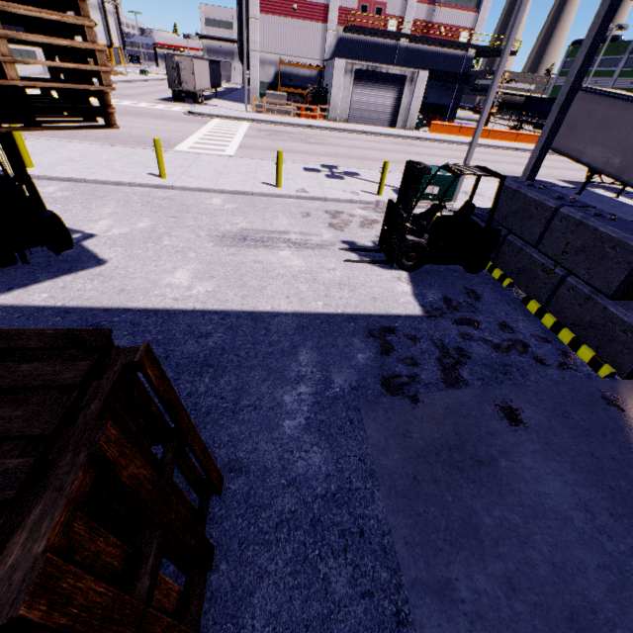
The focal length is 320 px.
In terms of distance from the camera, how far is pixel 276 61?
34.4 metres

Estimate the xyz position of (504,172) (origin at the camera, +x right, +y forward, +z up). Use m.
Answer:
(12.04, 20.22, 9.19)

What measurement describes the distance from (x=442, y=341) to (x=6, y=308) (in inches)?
279

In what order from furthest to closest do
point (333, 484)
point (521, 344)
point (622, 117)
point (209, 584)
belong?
point (622, 117), point (521, 344), point (333, 484), point (209, 584)

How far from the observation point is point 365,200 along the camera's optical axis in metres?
11.2

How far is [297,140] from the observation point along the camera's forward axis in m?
21.6

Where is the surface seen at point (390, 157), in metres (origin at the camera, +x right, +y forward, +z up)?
(4.69, 20.14, 10.10)

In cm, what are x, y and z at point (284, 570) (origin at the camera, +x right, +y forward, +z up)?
(-28, 271, -217)

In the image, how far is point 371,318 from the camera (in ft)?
18.9

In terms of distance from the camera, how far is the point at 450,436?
149 inches

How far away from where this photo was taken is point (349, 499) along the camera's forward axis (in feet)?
10.6

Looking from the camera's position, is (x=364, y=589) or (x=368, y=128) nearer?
(x=364, y=589)

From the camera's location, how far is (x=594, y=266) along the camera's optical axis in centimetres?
563

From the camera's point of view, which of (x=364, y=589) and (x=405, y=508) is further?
(x=405, y=508)

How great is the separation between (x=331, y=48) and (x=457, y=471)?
4324 centimetres

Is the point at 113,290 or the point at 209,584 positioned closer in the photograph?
the point at 209,584

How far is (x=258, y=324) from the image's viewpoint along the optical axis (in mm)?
5301

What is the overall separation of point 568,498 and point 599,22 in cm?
937

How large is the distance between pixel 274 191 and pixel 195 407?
8.86 meters

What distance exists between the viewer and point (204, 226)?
8.25 m

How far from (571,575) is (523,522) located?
448 millimetres

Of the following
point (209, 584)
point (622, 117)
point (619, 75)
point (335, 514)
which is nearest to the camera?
point (209, 584)

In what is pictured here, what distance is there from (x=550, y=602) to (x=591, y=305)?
5.00 metres
